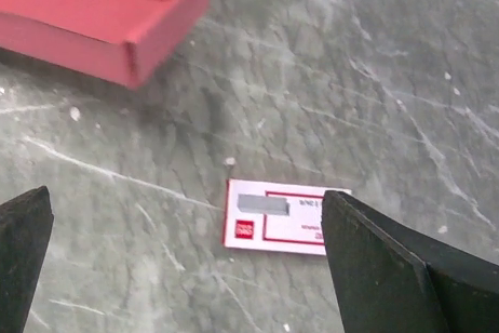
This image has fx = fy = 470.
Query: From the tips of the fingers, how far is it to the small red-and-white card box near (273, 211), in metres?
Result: 0.117 m
